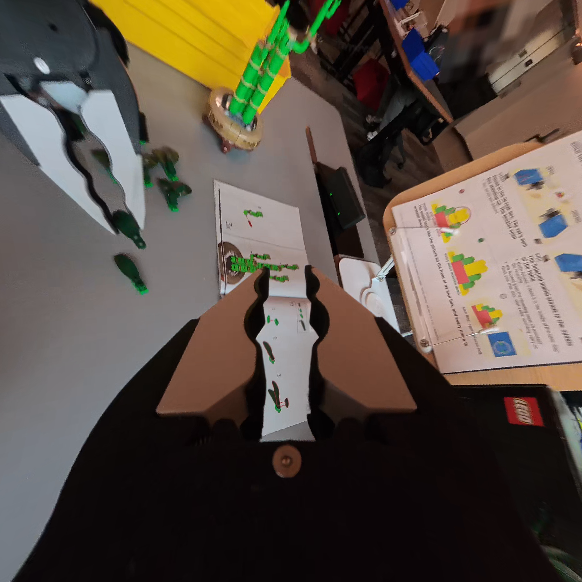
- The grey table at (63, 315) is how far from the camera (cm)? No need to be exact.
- 24 centimeters
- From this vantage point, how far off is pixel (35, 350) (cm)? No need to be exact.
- 22 centimeters
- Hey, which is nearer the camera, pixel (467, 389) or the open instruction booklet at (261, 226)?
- Pixel (467, 389)
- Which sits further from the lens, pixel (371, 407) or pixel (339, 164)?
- Pixel (339, 164)
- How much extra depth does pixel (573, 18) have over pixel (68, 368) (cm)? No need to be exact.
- 400 centimeters
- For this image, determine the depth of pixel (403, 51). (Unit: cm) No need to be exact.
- 175 centimeters
